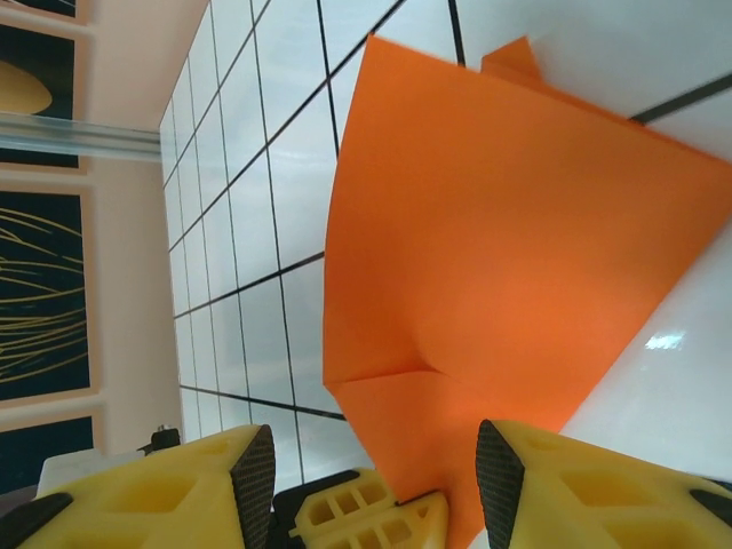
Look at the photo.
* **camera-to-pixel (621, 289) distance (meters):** 0.131
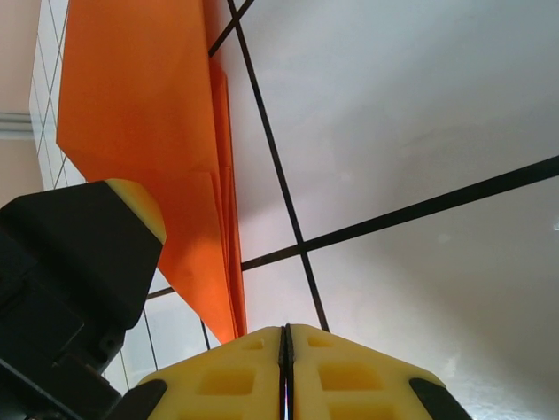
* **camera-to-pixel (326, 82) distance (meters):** 0.116
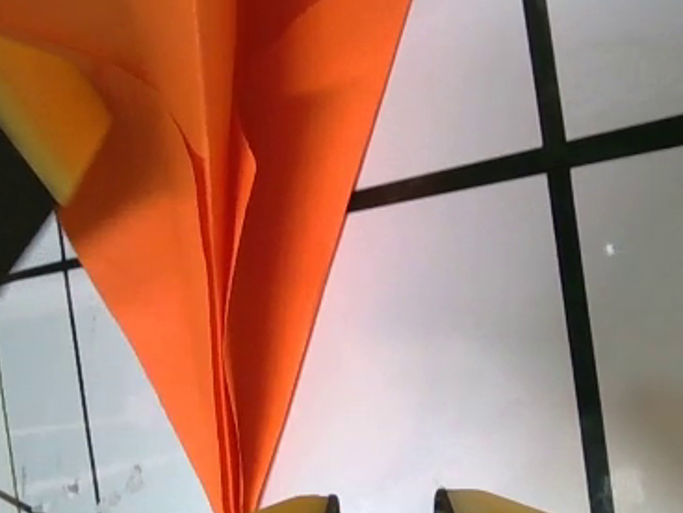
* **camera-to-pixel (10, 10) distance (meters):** 0.168
